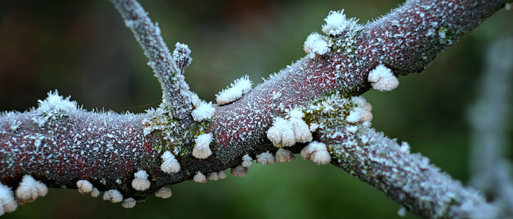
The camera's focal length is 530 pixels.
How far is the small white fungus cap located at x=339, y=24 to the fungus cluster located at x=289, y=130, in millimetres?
44 millimetres.
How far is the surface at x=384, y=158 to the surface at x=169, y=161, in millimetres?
78 millimetres.
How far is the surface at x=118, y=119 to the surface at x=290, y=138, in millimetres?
66 millimetres.
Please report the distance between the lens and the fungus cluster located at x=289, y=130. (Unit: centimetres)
19.0 centimetres.
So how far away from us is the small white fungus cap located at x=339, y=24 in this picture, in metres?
0.198 metres.
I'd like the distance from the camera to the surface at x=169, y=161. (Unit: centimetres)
19.6 centimetres.
